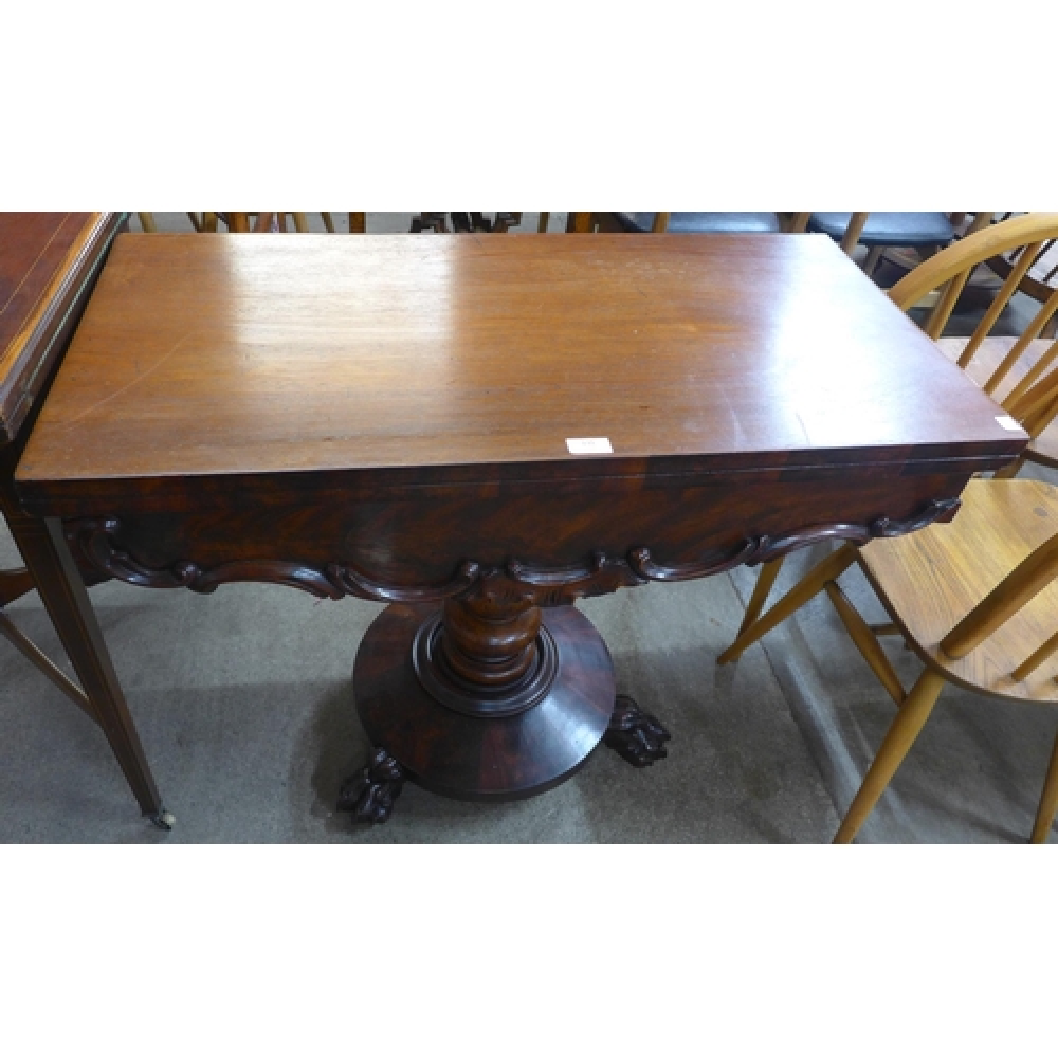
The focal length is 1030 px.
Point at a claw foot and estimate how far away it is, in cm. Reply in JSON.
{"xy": [373, 790], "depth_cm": 150.1}
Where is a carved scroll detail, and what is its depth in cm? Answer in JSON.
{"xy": [472, 576], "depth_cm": 108.0}
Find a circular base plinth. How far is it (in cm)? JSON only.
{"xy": [485, 737], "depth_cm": 152.7}
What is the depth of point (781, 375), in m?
1.090
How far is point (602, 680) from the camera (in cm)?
162.5
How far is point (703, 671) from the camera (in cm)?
176.3
